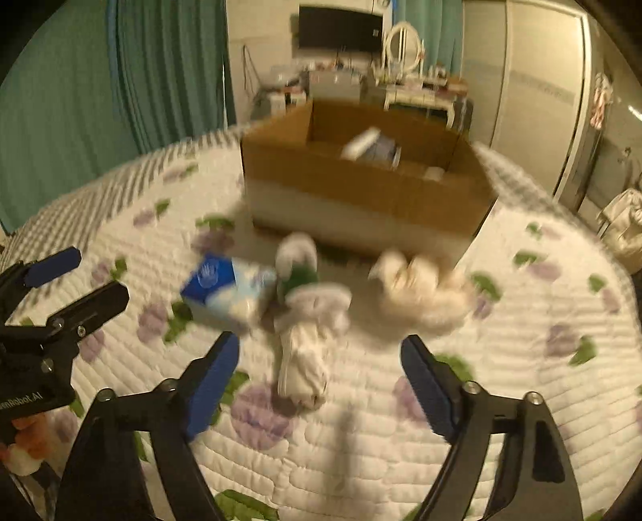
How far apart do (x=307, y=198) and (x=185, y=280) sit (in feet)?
0.46

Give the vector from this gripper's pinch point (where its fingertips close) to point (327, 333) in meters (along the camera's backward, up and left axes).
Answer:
(-0.027, -0.006, -0.004)

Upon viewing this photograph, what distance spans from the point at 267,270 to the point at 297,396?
10.4 centimetres

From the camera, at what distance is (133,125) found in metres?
1.30

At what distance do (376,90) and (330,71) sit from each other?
438 mm

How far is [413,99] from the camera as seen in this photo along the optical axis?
5.041ft

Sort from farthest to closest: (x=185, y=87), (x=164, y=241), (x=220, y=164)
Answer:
(x=185, y=87) → (x=220, y=164) → (x=164, y=241)

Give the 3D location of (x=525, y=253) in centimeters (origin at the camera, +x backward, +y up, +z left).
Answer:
(-22.4, 1.8, -24.9)

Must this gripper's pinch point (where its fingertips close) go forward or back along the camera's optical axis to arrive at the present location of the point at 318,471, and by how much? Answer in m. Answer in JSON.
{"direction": "back", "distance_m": 0.020}

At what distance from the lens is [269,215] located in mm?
226

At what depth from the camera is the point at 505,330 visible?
16.9cm

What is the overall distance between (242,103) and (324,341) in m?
2.09

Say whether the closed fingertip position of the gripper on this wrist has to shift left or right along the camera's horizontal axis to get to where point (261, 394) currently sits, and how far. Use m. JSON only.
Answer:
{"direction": "left", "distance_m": 0.040}

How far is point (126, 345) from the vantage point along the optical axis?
0.17 m

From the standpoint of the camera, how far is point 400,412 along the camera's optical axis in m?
0.14

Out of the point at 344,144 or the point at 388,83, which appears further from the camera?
the point at 388,83

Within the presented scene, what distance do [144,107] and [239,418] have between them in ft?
7.39

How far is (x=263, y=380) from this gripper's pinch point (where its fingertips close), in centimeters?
6.0

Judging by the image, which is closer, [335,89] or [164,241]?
[164,241]

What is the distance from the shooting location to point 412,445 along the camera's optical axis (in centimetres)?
11.9

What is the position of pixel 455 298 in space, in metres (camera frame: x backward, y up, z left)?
(-0.173, -0.023, -0.106)

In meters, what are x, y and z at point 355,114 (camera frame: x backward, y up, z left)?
(-0.285, 0.207, -0.047)

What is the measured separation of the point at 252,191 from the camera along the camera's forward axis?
21.2 cm

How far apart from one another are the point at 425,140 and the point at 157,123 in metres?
2.14

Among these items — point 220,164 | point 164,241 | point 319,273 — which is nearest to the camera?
point 319,273

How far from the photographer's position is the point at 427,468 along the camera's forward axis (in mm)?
107

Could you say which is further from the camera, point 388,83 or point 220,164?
point 388,83
